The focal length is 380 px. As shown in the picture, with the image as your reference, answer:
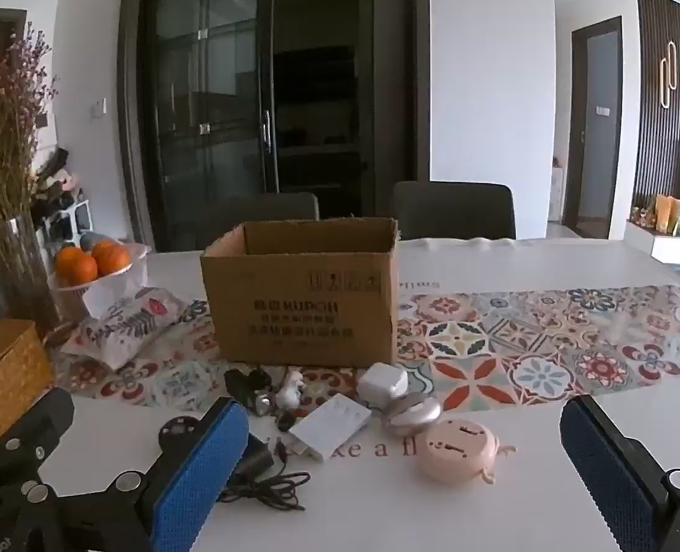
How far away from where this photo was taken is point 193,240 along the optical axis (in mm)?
1983

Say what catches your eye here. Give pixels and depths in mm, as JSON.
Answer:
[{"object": "silver round case", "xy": [413, 415], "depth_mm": 340}, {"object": "white charger", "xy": [383, 381], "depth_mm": 389}, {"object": "open cardboard box", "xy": [302, 292], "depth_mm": 420}, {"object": "flat white box", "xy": [333, 427], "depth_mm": 351}, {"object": "small white figurine", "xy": [291, 389], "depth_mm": 395}]

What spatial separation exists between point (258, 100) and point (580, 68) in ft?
10.471

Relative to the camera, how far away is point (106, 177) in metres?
1.752

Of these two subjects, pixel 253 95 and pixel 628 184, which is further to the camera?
pixel 628 184

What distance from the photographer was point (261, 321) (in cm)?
44.9

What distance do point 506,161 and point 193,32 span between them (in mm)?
1679

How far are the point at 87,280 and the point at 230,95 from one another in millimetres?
1365

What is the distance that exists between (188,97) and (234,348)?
169.4 cm

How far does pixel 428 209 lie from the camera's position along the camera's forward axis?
1.056 metres

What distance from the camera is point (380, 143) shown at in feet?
5.923

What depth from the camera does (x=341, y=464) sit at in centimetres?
32.4

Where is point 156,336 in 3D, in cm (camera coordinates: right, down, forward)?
(-30.6, 9.4, 56.9)

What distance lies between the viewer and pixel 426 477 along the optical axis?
0.298 meters

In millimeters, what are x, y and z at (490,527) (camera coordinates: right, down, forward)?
(112, 202, 237)

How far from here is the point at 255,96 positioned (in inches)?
65.15

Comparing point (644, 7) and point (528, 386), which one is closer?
point (528, 386)

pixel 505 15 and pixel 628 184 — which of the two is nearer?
pixel 505 15
